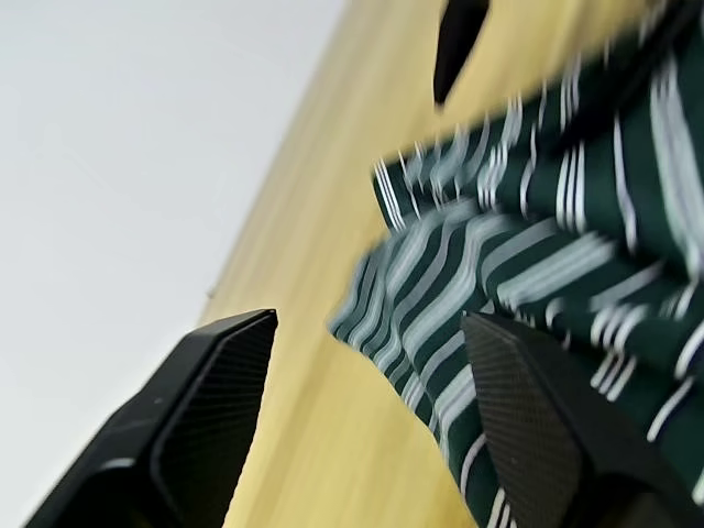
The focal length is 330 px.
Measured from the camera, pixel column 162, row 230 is 0.66 m away.
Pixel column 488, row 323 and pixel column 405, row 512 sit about 0.13 m from each other.
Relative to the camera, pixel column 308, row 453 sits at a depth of 0.24 m.
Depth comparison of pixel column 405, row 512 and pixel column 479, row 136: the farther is pixel column 479, row 136.
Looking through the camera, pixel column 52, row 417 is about 0.60 m away.
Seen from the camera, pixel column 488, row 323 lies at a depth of 0.08 m.
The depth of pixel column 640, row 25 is 0.16 m.
